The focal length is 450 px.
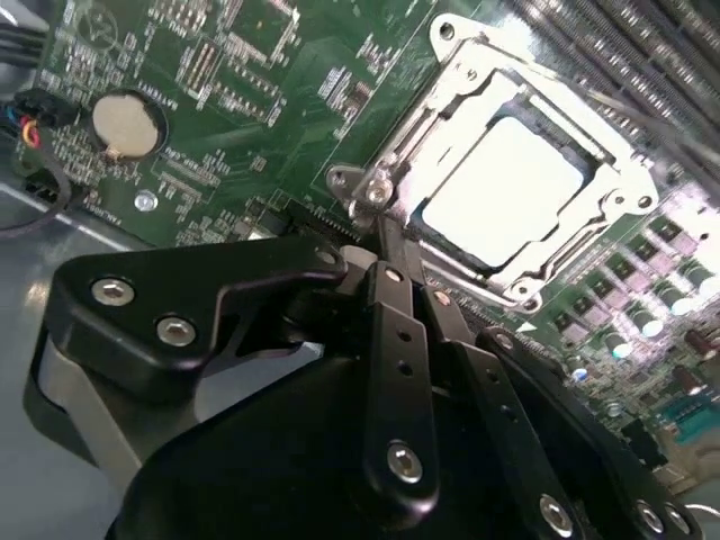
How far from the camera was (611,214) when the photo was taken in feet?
0.519

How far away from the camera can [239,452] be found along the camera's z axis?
0.062 metres

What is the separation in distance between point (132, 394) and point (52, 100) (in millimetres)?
117

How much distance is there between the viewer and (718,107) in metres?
0.142

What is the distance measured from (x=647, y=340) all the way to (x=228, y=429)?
19.9 centimetres

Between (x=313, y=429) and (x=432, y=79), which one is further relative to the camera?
(x=432, y=79)

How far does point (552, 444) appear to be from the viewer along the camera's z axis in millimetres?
97

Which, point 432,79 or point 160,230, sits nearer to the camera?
point 432,79

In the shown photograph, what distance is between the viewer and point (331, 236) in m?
0.164

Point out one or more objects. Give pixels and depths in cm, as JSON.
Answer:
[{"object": "metal-framed socket", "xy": [608, 135], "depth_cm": 14.7}, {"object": "cpu", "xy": [513, 191], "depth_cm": 15.0}]

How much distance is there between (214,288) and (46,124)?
3.79 inches

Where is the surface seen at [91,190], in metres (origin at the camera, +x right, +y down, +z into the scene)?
(-0.096, -0.028, 0.159)

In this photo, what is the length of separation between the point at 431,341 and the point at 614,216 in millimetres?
97

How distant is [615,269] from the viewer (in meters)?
0.177

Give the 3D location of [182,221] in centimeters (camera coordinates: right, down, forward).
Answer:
(-6.5, -1.7, 16.5)

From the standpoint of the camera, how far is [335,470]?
0.065 metres

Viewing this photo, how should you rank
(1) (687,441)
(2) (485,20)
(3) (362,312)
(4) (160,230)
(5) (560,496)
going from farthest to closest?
(1) (687,441) → (4) (160,230) → (2) (485,20) → (3) (362,312) → (5) (560,496)

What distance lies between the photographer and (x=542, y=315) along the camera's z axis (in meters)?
0.189
